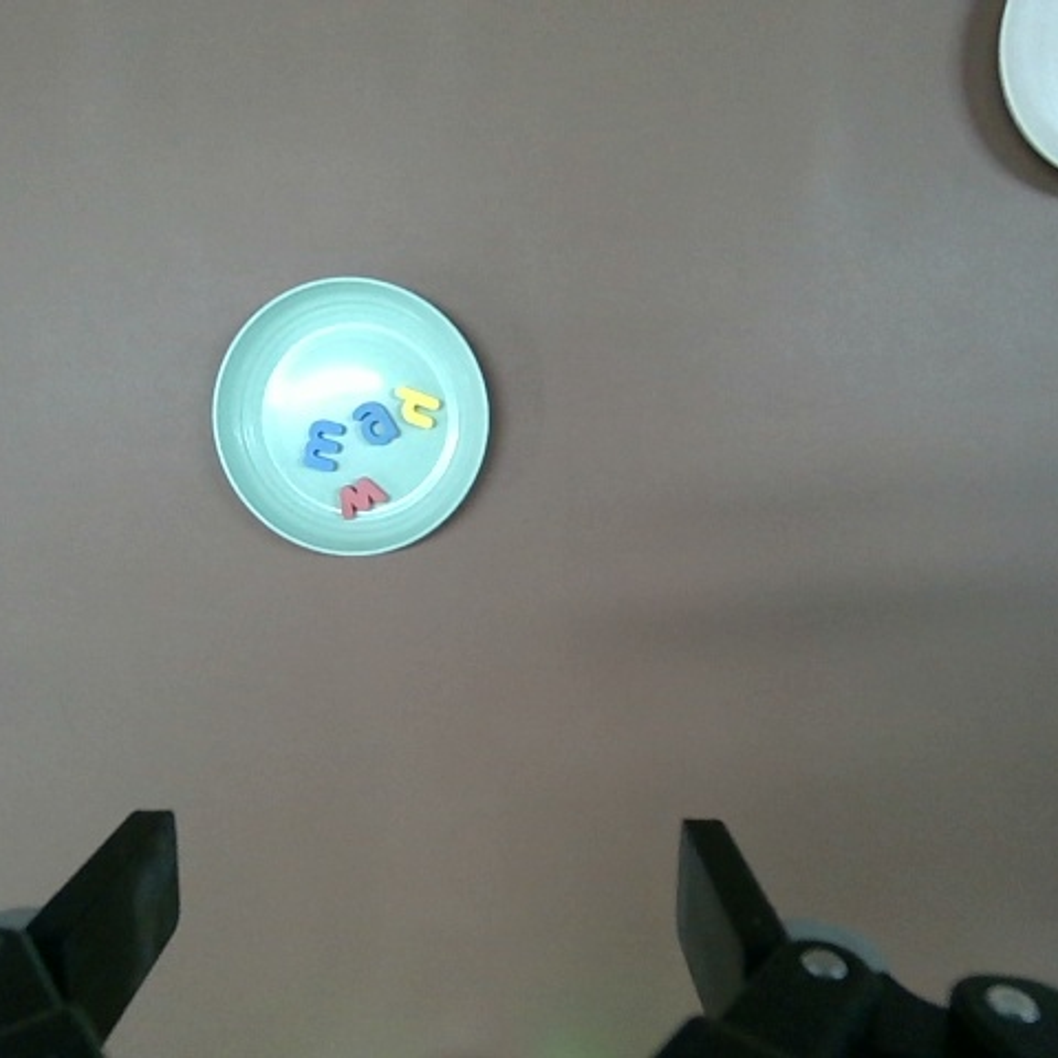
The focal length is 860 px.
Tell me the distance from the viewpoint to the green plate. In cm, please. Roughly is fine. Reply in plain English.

I'd say 64 centimeters.

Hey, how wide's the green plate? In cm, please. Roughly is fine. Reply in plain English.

Somewhere near 20 centimeters.

